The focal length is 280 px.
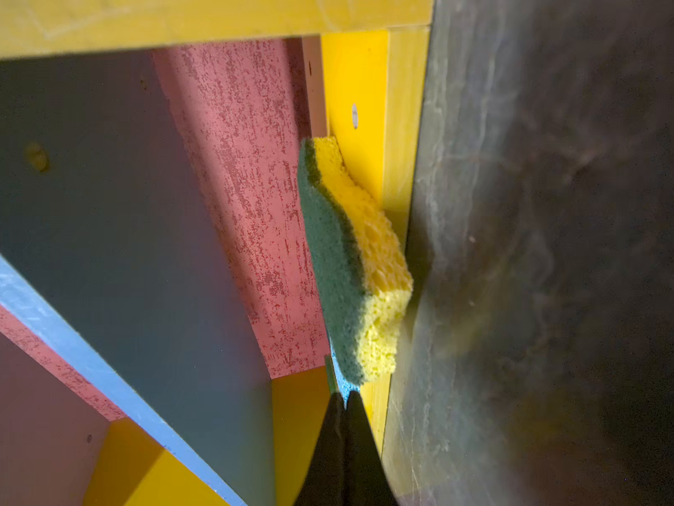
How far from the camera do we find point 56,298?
0.328 feet

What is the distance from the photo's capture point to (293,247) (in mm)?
540

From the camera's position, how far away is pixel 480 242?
7.2 cm

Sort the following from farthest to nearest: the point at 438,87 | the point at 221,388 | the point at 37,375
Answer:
the point at 37,375, the point at 221,388, the point at 438,87

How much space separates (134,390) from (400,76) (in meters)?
0.165

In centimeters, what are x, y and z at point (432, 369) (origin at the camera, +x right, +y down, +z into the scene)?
(4.0, 4.5, 11.9)

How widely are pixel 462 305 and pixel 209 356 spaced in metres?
0.214

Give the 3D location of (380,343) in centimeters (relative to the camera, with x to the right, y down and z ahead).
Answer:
(1.7, 3.3, 11.3)

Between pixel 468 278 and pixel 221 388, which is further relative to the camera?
pixel 221 388

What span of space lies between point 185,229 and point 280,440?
35.6 centimetres

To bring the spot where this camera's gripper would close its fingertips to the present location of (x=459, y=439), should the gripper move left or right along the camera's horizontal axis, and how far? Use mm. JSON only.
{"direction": "right", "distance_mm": 45}

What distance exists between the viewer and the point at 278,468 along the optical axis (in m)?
0.415

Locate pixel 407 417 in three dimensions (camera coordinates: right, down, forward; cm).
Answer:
(4.1, 8.9, 16.7)

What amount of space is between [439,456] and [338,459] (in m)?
0.087

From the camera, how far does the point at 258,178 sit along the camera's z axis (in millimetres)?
444

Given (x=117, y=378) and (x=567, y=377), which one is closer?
(x=567, y=377)

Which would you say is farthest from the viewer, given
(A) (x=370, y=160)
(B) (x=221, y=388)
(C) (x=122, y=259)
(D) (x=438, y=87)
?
(B) (x=221, y=388)

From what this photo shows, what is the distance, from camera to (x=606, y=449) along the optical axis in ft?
0.162

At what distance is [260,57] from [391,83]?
34.4cm

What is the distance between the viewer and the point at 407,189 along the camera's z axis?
105 mm

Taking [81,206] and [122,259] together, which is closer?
[81,206]

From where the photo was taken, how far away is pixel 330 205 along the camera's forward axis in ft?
0.358

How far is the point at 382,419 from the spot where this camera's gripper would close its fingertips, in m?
0.155

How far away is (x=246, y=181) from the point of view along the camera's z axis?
44.2 centimetres

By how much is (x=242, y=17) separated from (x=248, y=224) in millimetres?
443

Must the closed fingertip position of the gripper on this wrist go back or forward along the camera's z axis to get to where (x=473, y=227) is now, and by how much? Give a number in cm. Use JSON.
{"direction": "back", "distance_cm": 2.1}

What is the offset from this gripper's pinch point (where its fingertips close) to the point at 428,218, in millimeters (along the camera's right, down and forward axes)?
(32, -59, 3)
